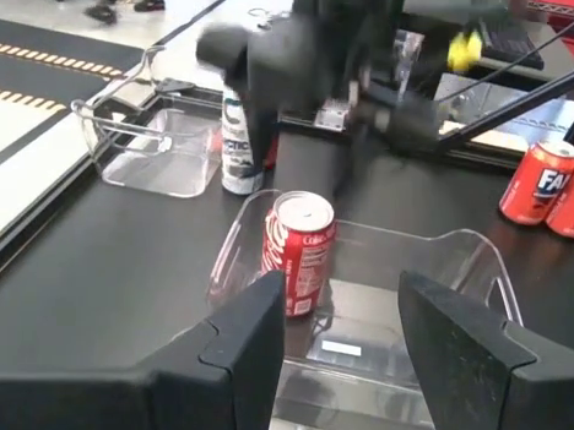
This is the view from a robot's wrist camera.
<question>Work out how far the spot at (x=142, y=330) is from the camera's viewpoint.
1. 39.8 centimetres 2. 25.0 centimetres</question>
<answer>1</answer>
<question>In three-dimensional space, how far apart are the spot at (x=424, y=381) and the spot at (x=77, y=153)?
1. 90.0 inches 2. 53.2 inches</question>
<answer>1</answer>
